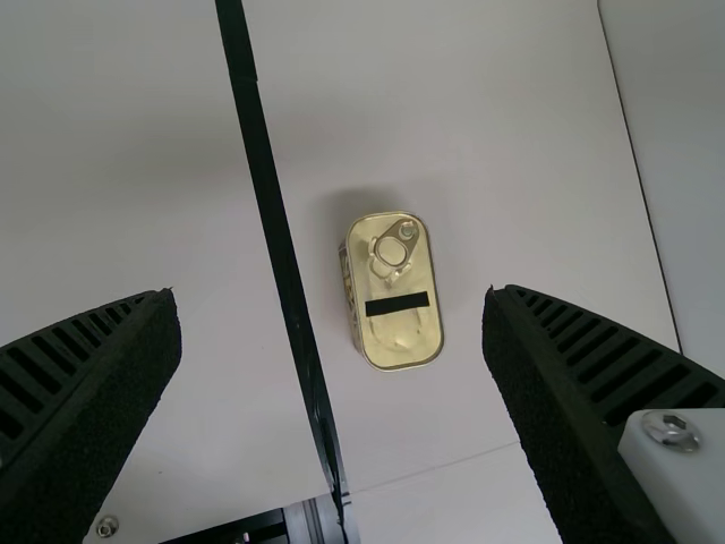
The distance from the camera to the table at pixel (510,136) is 363 millimetres.
Between the SPAM tin at pixel (397,299) and the point at (436,113), the greater distance from the camera belongs to the point at (436,113).
The point at (22,18) is at a depth of 302 millimetres.
The point at (597,324) appears at a camera distance of 92 millimetres.
The actual distance between the table at pixel (510,136) and the point at (22,18) is close to 364 millimetres.
The distance from the camera to the point at (332,34) is 341 millimetres.
From the lens, the point at (326,516) is about 318 millimetres away.
